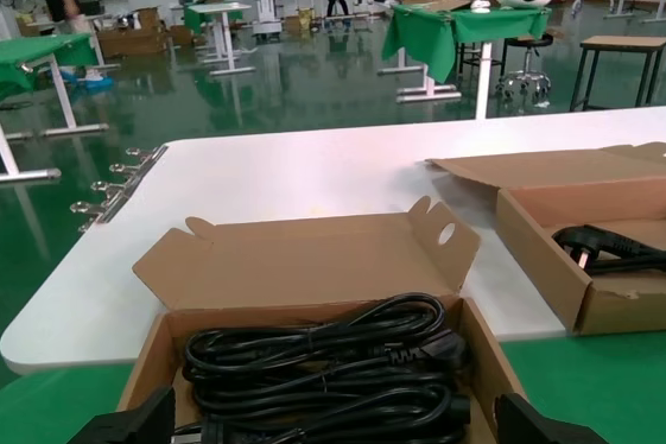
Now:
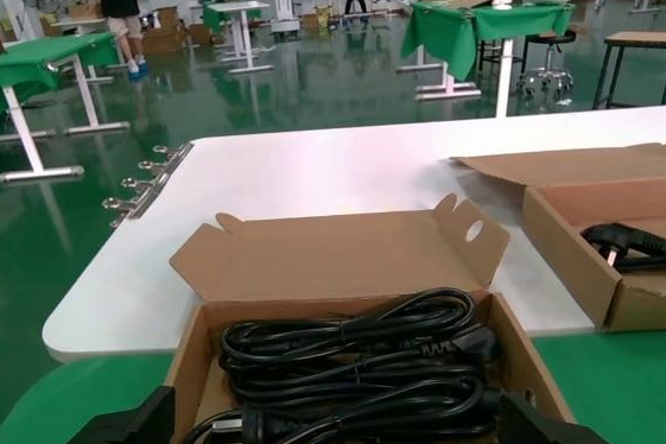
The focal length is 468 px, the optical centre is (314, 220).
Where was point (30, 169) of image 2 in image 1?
[4, 171]
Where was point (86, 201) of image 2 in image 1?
[62, 204]
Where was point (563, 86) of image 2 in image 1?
[541, 88]
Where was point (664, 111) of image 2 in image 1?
[636, 113]
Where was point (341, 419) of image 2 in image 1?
[306, 431]
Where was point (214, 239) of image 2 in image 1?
[182, 244]
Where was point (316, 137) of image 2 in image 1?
[292, 139]
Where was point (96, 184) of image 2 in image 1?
[75, 187]
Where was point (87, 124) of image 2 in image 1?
[64, 125]
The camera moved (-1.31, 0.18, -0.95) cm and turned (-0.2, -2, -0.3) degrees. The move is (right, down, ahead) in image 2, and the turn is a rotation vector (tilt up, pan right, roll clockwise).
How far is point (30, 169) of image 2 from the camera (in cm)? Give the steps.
In image 1: (4, 171)
Lens distortion: small
Corrected for the turn = (4, 171) rotated by (0.2, 2, 0.3) degrees = (27, 169)
Parallax in x = 27 - 30 = -3 px, too small to triangulate
Depth ≈ 307.9 cm
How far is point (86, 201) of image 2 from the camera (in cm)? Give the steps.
In image 1: (62, 204)
Lens distortion: small
Corrected for the turn = (62, 204) rotated by (0.2, 2, 0.3) degrees = (83, 201)
Parallax in x = 83 - 86 = -3 px, too small to triangulate
Depth ≈ 260.0 cm
